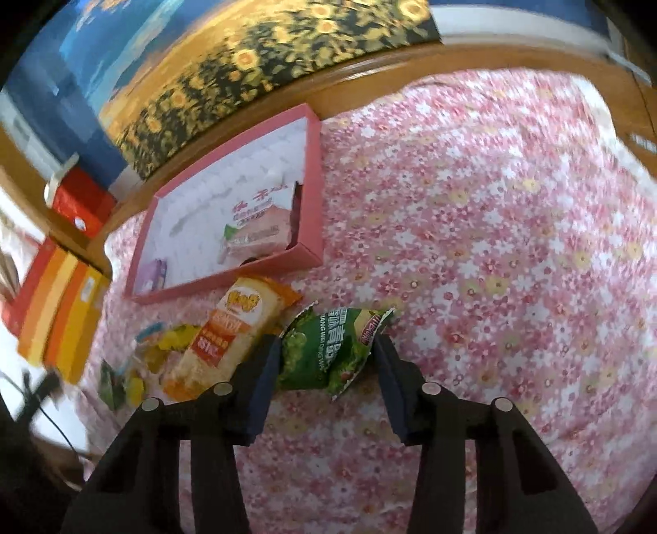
(1) Camera distance of the orange cracker bag seen at column 230, row 328?
Solution: 14.0 cm
(2) Determine whether the point at column 355, row 247 or the green pea bag seen at column 324, row 340 is closer to the camera.
Solution: the green pea bag seen at column 324, row 340
(3) Estimate how far from the lens the point at column 400, row 102 is.
Solution: 19.3 cm
(4) So which is further, the point at column 340, row 432 or the point at column 384, row 157?
Solution: the point at column 384, row 157
(5) Tell which is farther away: the point at column 439, row 343 or the point at column 126, row 370.
Solution: the point at column 126, row 370
(6) What distance is there between the green pea bag seen at column 324, row 340 and the orange cracker bag seen at column 230, row 328?
Solution: 6.2 cm
(7) Compute the depth of the point at column 234, row 171 in camera coordinates.
Solution: 27.5 cm
